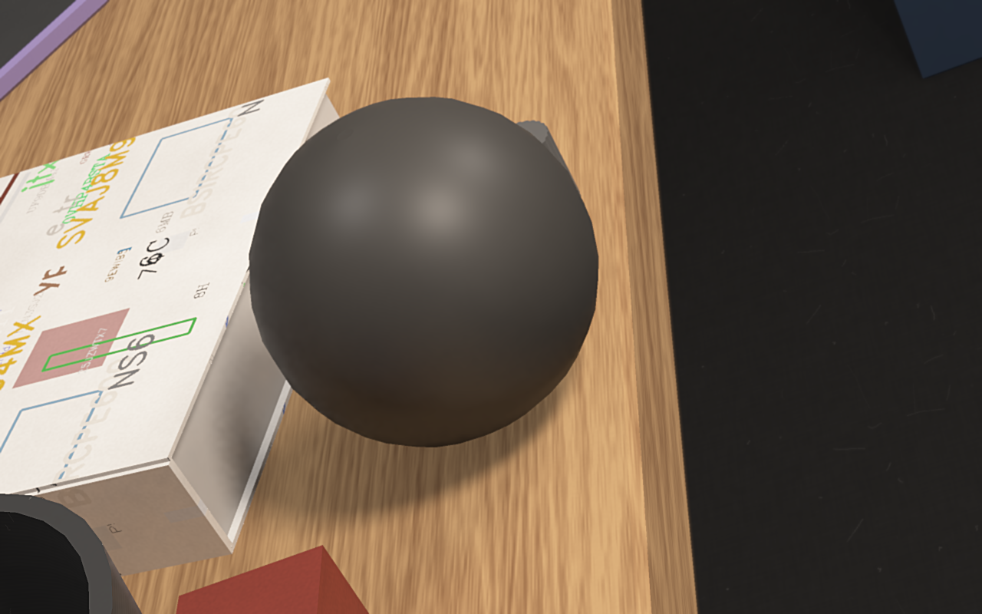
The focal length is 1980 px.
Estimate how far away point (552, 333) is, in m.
0.359
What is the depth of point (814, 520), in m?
1.644
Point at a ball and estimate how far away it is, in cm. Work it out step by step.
Pixel: (423, 272)
Opposite edges: (423, 97), (423, 447)
Apparent size = 447 − 97 = 350 px
True size ≈ 6.5 cm
Depth = focal length × true size ÷ apparent size = 1980 × 6.5 ÷ 350 = 36.8 cm
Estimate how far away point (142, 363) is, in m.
0.413
